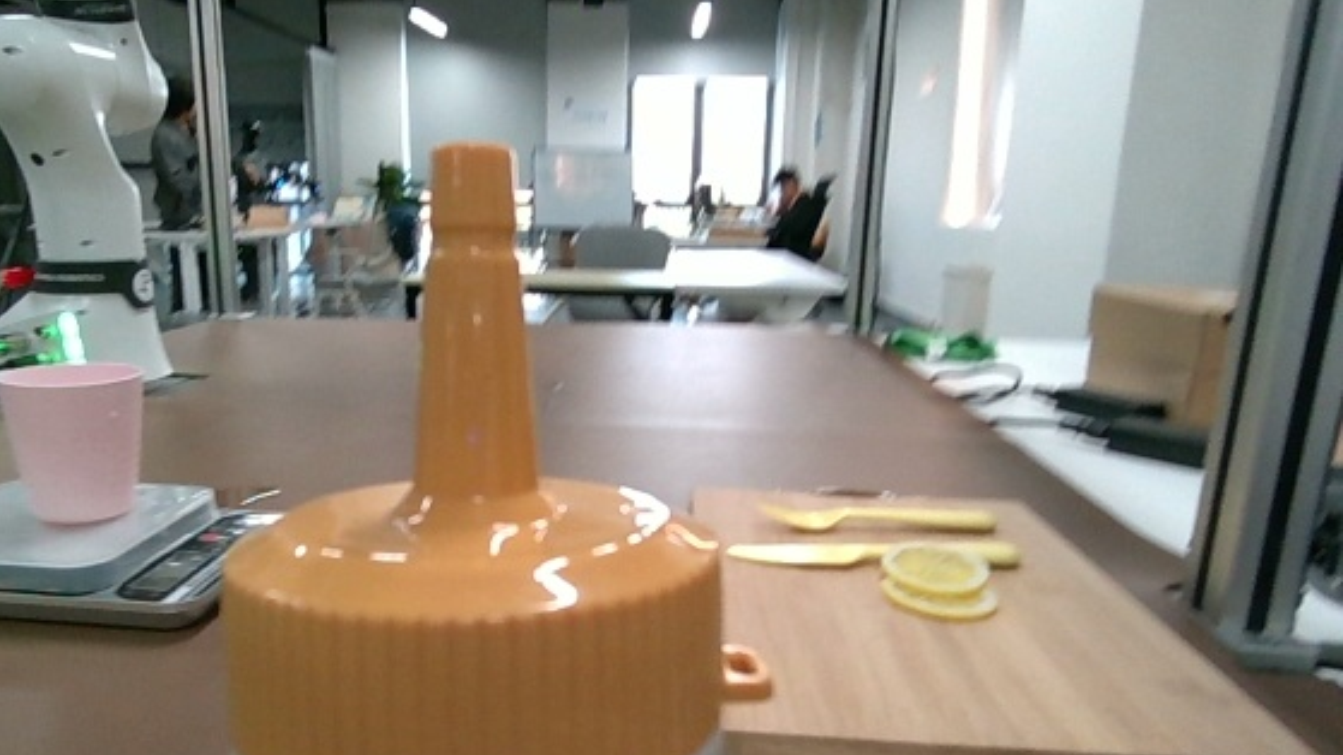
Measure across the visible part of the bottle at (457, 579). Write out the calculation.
Actual size ≈ 4.8 cm
Edges: (227, 579), (719, 579)
Size in the image = 719 - 227 = 492 px
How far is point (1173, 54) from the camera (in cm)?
258.4
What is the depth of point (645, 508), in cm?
10.0
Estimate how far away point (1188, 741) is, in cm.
36.9
